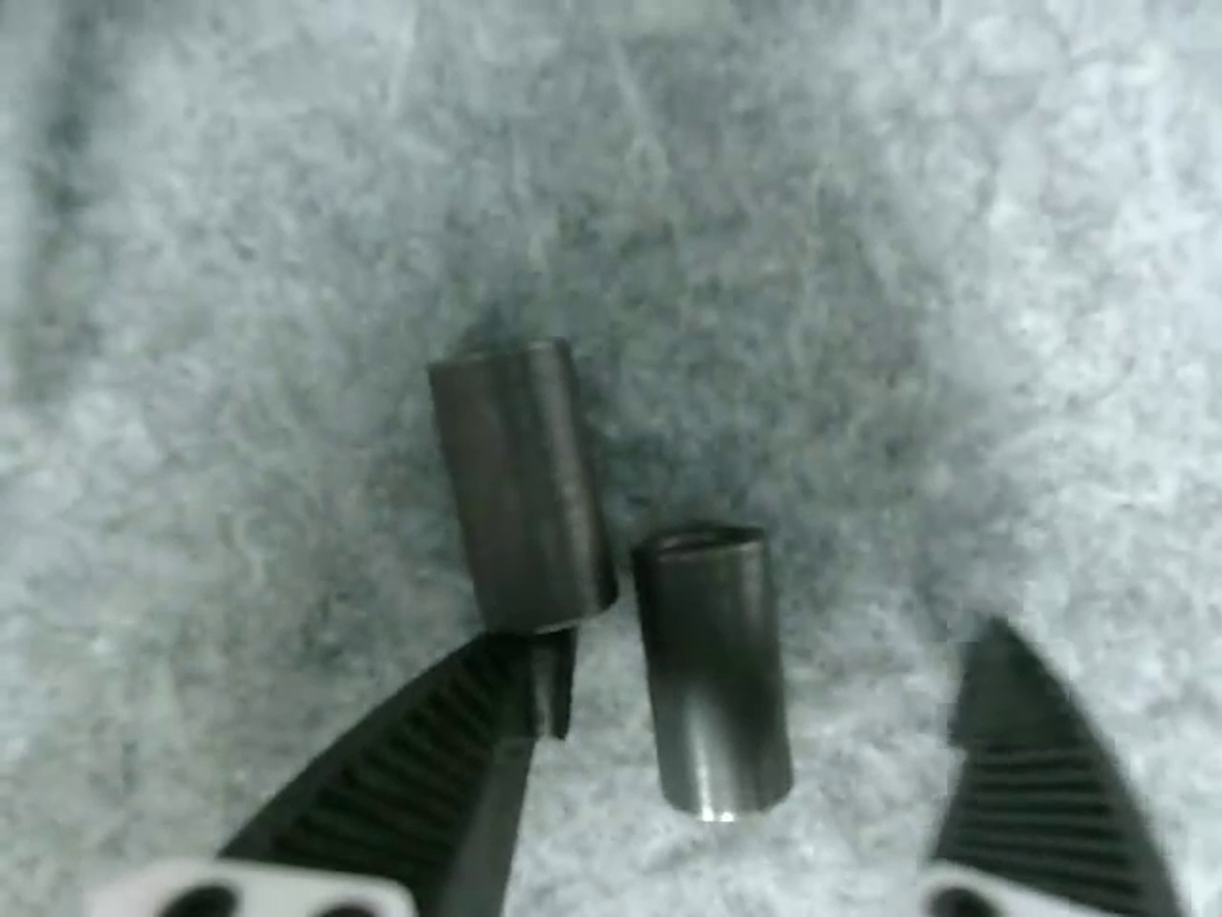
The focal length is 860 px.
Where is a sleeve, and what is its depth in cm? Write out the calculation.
Pixel: (711, 660)
Edge pixels: (697, 523), (730, 819)
Span in pixels = √((730 - 697)² + (819 - 523)²) = 298 px
Real span ≈ 3.6 cm
Distance from the camera = focal length · real span / span in pixels = 860 · 3.6 / 298 = 10.4 cm
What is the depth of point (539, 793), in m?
0.115
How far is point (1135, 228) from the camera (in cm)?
11.6
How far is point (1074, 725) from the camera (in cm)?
9.7
